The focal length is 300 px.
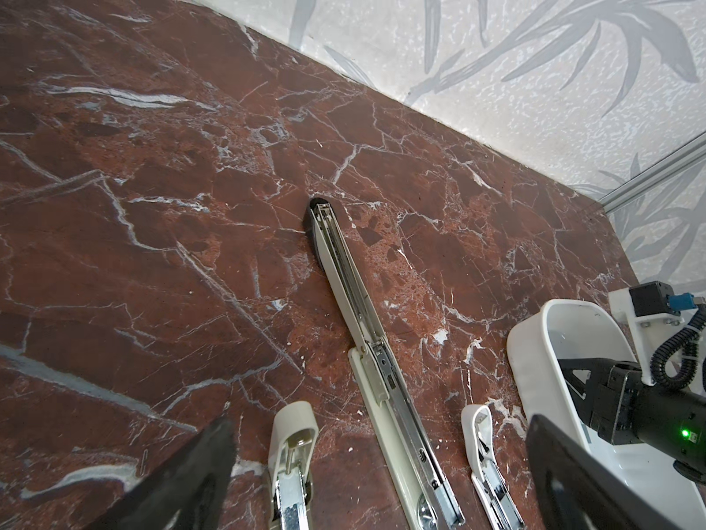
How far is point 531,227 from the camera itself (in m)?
0.496

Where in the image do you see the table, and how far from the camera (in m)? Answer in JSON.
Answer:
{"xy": [141, 206], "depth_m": 0.257}

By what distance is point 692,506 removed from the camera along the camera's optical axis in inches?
10.75

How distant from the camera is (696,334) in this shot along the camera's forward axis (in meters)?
0.237

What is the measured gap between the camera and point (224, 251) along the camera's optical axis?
10.53 inches

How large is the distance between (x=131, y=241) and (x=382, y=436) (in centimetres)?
24.3

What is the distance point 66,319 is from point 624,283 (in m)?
0.815

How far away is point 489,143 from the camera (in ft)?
1.869

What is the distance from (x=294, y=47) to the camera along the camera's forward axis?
17.55 inches

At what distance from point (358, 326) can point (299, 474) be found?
104 millimetres

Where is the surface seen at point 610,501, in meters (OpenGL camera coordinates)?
(0.053, -0.045, -0.056)

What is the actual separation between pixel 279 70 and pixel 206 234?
256mm

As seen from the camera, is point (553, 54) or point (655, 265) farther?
point (655, 265)

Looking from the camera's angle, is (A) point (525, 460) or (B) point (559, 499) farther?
(A) point (525, 460)

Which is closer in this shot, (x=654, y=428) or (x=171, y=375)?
(x=171, y=375)

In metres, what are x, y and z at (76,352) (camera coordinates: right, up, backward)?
(-0.172, -0.051, -0.203)

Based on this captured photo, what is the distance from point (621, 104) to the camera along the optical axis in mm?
522

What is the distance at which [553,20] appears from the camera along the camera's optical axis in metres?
0.421
